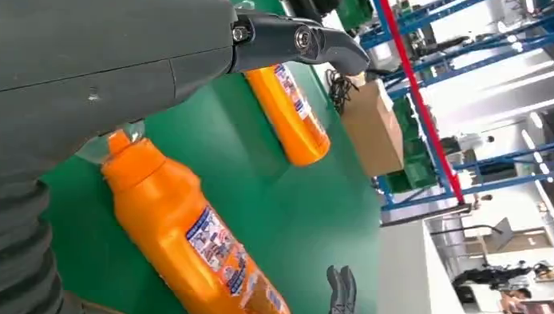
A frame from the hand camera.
Give a pixel on any cap, and its distance along the optical axis in centimetres. Don't guess: give 'not visible' if it isn't shown.
Answer: (124, 150), 28.7 centimeters
